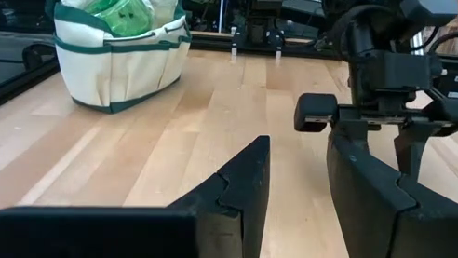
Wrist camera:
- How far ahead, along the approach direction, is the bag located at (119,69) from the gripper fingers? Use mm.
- 307 mm.
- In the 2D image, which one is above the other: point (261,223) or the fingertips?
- The fingertips.
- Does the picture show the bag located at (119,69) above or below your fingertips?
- Above.
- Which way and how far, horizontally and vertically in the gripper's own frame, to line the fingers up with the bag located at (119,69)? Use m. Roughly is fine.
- 0.22 m left / 0.05 m down.
